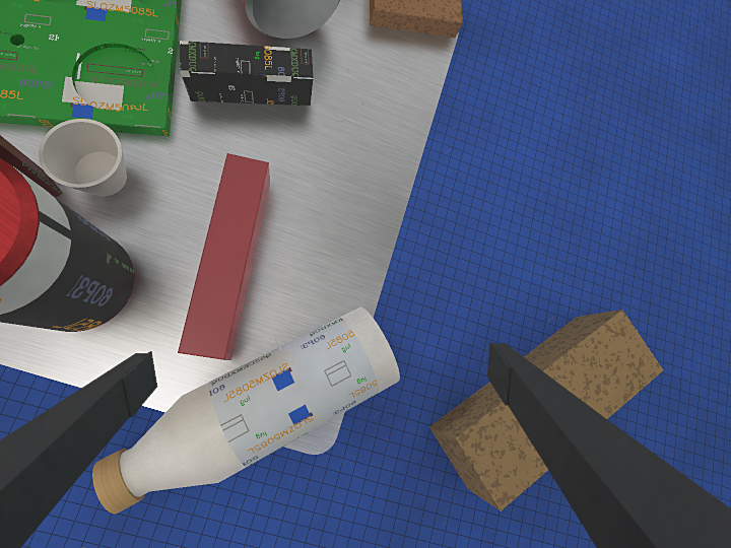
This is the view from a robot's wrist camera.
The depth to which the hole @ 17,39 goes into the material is 0.8 centimeters.
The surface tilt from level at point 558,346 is 90 degrees.
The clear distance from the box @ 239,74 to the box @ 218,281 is 5.9 centimeters.
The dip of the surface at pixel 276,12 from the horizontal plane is 90 degrees.
